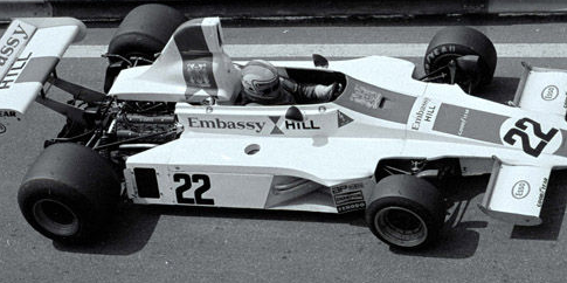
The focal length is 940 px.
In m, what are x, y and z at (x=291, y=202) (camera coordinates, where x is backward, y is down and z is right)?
(-7.60, 0.50, 0.07)

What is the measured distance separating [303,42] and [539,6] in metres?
2.46

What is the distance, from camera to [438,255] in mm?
7065

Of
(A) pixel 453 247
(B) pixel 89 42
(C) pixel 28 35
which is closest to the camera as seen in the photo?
(A) pixel 453 247

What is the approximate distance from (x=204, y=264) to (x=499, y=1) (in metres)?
4.34

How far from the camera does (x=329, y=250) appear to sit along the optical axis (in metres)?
7.29

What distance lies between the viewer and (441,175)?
7335 millimetres

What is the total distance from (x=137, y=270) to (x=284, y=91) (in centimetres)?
191

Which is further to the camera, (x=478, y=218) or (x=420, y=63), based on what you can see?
(x=420, y=63)

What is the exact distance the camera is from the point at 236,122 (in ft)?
25.5

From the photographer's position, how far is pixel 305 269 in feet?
23.5

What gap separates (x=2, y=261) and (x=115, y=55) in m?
2.31

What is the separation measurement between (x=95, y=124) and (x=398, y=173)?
9.37 ft

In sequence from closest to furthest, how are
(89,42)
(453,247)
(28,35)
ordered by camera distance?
(453,247)
(28,35)
(89,42)

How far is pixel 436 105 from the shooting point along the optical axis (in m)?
7.69

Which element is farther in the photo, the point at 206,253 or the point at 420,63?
the point at 420,63

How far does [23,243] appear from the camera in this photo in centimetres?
791

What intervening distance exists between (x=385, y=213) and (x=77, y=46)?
5.05m

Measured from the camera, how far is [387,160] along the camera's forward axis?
24.6ft

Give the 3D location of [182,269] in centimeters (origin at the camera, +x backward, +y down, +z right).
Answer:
(-736, 100, -78)

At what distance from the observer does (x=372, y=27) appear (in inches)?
398

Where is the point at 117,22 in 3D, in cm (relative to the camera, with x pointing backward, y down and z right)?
(-1095, -138, -193)
